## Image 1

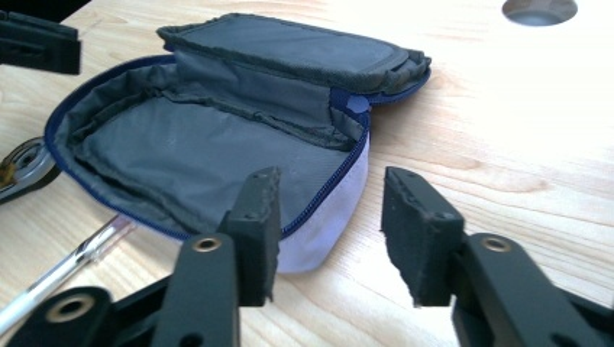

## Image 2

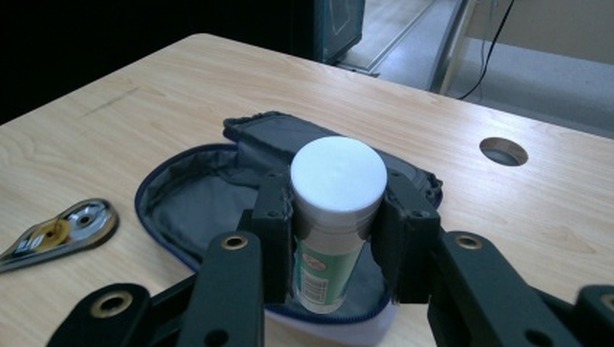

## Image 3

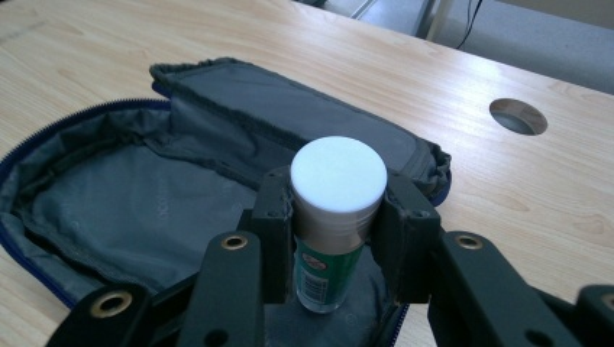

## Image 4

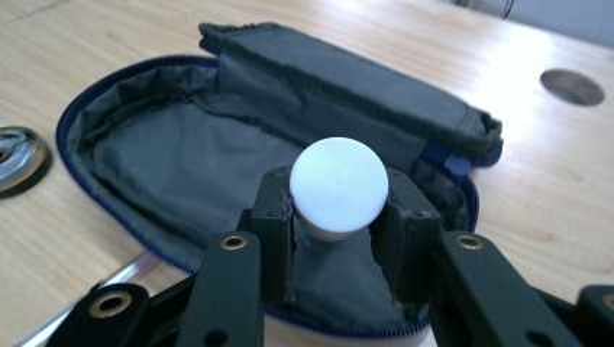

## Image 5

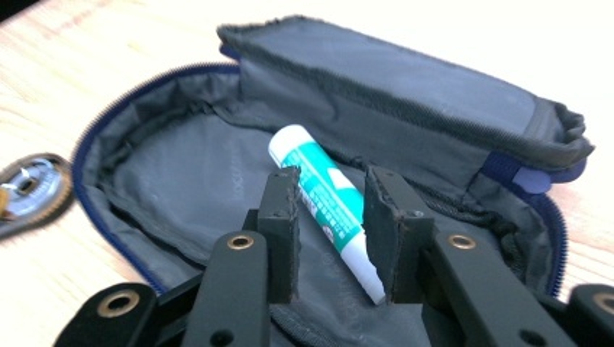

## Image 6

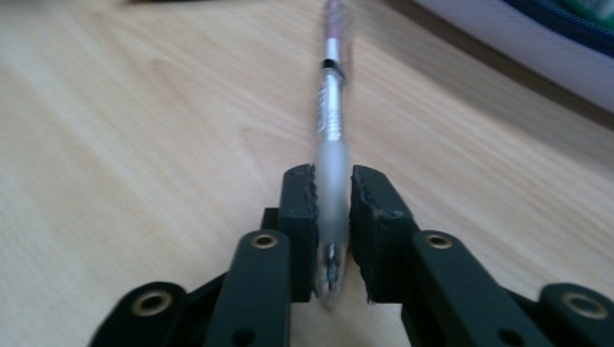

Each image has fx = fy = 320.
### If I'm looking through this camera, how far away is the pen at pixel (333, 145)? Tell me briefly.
I'd say 101 millimetres.

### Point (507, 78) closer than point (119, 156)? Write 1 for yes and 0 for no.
0

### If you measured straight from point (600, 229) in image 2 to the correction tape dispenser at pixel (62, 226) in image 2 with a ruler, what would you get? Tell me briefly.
470 millimetres

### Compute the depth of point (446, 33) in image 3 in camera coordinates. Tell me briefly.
1533 millimetres from the camera.

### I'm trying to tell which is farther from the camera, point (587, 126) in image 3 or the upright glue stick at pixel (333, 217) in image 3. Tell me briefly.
Point (587, 126) in image 3 is the more distant one.

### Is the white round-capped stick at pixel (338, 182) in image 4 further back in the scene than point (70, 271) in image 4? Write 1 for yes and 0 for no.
0

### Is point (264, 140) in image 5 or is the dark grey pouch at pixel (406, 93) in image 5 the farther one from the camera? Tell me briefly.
The farther one is point (264, 140) in image 5.

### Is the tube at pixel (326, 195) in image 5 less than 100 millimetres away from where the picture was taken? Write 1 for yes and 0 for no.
0

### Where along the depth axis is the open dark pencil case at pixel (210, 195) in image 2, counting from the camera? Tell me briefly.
The depth is 296 millimetres.

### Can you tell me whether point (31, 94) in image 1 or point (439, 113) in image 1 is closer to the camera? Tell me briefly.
The nearer one is point (439, 113) in image 1.

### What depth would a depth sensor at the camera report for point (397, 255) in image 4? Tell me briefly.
Depth: 77 millimetres.

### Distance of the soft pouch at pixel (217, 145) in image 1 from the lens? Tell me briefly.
Estimated at 225 millimetres.

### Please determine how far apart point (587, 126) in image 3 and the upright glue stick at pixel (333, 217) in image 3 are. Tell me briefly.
Roughly 316 millimetres in a straight line.

